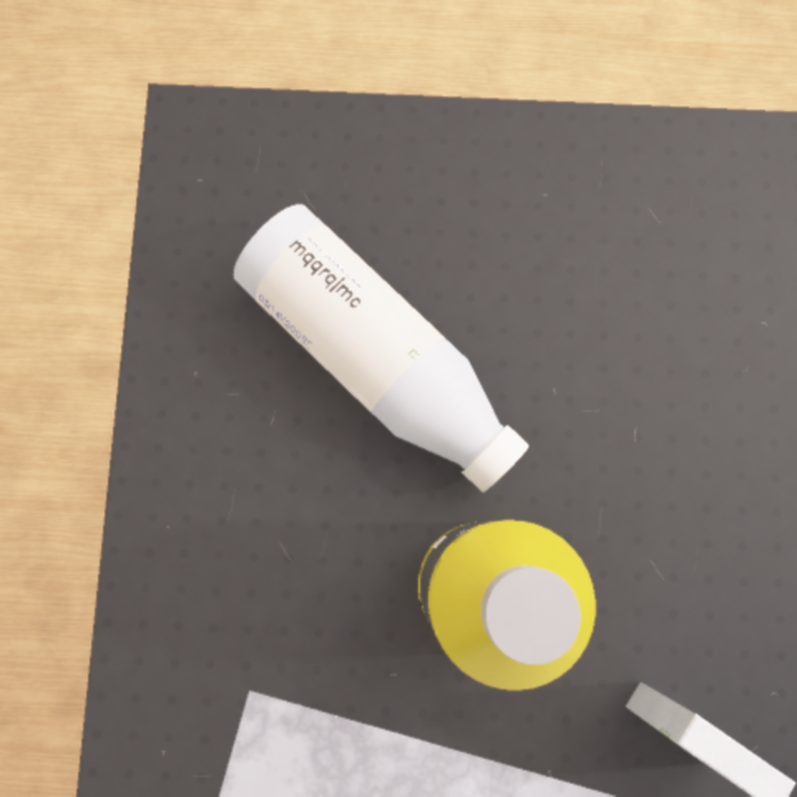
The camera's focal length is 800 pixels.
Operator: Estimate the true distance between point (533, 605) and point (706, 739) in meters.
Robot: ~0.113 metres
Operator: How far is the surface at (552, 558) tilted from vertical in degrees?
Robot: ~34 degrees
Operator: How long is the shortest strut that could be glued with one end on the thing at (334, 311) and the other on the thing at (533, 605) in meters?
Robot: ~0.013 metres
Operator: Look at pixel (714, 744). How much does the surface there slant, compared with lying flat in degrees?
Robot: ~0 degrees
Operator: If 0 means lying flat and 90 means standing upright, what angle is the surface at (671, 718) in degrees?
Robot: ~90 degrees
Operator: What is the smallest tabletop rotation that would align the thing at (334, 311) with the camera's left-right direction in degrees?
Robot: ~44 degrees
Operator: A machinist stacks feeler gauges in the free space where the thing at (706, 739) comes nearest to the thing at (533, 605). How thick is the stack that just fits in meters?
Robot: ~0.055 metres
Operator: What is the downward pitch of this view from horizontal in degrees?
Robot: ~81 degrees
